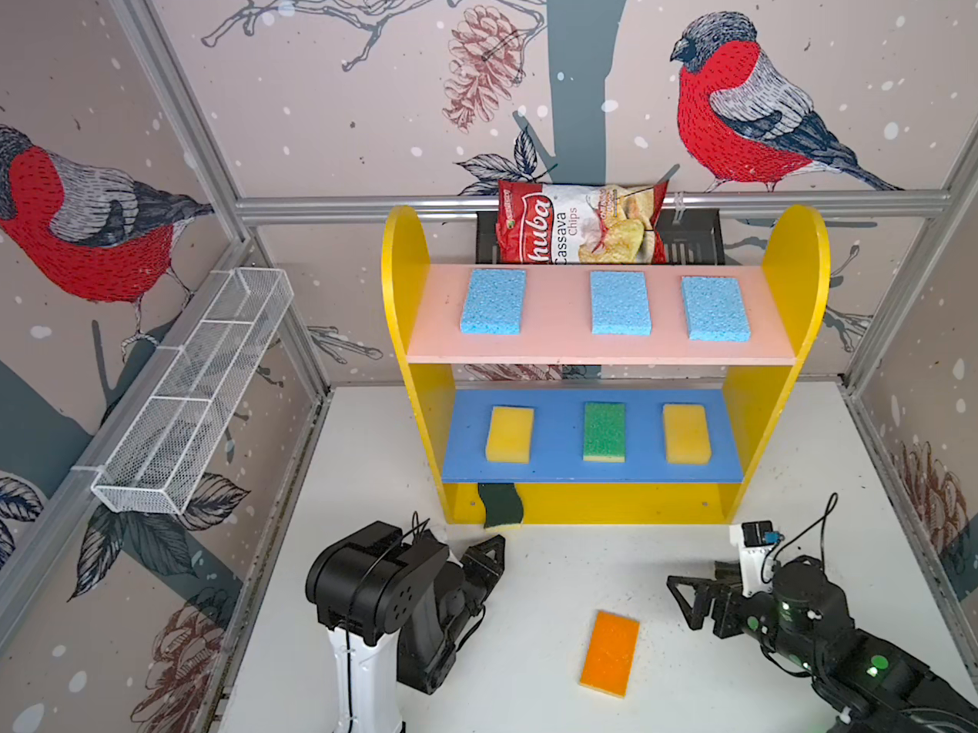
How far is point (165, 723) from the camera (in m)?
0.794
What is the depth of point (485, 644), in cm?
87.2
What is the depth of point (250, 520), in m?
1.020
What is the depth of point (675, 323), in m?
0.737
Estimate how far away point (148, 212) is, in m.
0.786
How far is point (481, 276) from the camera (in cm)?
78.2
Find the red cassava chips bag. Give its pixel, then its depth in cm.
(537, 223), 88.6 cm
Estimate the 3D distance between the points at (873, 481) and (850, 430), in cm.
13.0
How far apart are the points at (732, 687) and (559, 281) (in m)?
0.648
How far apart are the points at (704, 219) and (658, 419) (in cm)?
34.6
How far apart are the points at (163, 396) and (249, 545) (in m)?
0.372
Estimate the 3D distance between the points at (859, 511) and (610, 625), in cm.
53.3
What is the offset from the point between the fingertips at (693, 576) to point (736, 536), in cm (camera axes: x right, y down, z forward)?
3.6, -7.2, -8.0
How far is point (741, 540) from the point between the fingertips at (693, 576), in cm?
11.5
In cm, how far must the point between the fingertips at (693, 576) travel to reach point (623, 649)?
16.5
